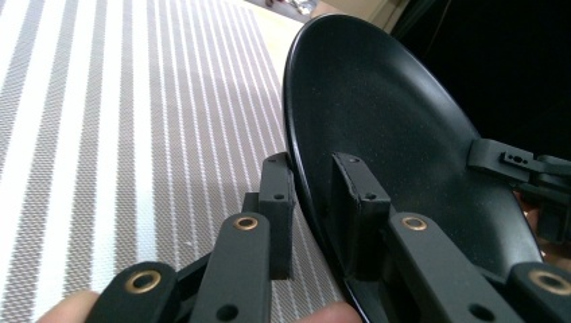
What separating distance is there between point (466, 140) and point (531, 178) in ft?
0.171

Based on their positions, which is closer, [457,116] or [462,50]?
[457,116]

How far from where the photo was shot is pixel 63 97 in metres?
0.208

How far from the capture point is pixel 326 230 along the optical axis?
8.9 cm

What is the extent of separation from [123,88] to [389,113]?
21.1 cm

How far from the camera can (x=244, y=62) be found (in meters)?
0.346

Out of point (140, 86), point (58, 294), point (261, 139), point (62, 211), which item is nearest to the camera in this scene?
point (58, 294)

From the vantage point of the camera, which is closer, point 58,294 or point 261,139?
point 58,294

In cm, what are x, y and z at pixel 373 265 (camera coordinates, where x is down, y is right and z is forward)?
(2.9, 2.4, 8.0)

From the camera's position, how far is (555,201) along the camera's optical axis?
219 millimetres

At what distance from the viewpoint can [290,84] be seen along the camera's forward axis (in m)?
0.114

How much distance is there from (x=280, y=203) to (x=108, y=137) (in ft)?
0.602

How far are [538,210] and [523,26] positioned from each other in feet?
4.099

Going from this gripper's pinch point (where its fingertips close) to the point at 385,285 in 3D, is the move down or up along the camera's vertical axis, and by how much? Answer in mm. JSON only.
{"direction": "down", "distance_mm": 24}

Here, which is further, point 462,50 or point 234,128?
point 462,50

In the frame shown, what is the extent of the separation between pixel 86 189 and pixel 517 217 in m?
0.290

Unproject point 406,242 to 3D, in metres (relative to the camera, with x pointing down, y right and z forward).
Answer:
(0.017, 0.025, 0.062)

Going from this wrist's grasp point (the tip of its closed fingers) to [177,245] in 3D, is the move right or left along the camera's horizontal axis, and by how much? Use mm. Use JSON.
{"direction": "left", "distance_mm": 80}

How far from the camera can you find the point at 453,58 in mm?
1349

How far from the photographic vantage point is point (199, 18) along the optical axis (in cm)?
35.2

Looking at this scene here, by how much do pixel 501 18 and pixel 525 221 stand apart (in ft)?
4.366

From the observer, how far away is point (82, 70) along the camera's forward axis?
228mm

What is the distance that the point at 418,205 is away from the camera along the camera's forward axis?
0.188 m

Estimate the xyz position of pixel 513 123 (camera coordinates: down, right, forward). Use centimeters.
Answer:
(-15.6, 92.0, 116.9)

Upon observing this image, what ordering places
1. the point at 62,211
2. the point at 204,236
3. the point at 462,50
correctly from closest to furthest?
1. the point at 62,211
2. the point at 204,236
3. the point at 462,50

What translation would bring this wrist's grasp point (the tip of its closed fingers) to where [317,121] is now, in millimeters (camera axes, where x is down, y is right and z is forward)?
(-30, 8, 49)

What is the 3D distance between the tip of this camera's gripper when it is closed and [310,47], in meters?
0.091
